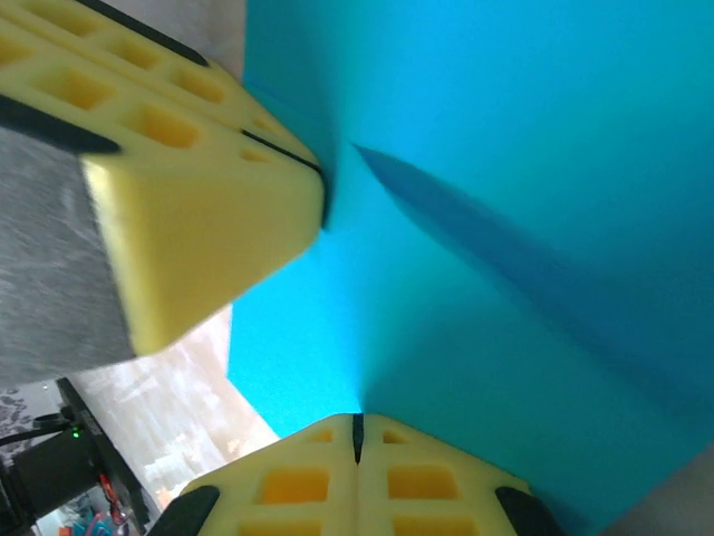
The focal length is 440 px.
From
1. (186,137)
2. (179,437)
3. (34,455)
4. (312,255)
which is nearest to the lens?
(186,137)

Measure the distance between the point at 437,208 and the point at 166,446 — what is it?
243 mm

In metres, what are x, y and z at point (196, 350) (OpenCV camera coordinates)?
(-0.060, 0.029, 0.165)

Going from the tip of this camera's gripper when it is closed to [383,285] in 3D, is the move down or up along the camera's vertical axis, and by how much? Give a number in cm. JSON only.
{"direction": "up", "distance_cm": 3.3}

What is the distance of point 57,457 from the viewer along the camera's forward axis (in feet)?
1.299

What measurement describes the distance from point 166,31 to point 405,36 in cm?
7.5

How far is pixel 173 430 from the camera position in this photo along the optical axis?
228mm

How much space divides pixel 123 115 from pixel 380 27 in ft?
0.131

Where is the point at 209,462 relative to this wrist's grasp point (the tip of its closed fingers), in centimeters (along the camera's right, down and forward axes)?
(-6.9, 5.2, 10.8)

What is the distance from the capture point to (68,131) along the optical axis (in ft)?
0.175

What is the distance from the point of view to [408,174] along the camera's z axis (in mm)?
70

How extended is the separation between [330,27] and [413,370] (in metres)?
0.062

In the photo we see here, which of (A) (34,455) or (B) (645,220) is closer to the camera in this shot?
(B) (645,220)

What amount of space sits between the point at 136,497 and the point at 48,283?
1.285ft

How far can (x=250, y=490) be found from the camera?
0.063 m

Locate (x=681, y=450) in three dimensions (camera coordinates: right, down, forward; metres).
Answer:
(0.041, 0.022, 0.055)

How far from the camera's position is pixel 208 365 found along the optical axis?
0.162 meters

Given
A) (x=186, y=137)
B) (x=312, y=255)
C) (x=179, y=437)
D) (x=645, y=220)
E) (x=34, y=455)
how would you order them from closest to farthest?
(x=645, y=220)
(x=186, y=137)
(x=312, y=255)
(x=179, y=437)
(x=34, y=455)

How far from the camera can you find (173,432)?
229 mm

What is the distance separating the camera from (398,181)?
0.072m

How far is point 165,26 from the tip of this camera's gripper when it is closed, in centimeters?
10.9

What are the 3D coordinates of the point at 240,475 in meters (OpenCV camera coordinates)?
(-0.018, 0.031, 0.067)

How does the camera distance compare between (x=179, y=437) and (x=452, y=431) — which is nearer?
(x=452, y=431)

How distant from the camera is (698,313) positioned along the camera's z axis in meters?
0.049

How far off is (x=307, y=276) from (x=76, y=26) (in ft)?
0.206

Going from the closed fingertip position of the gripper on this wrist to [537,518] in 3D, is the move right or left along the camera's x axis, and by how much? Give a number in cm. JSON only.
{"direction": "right", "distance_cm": 2.3}
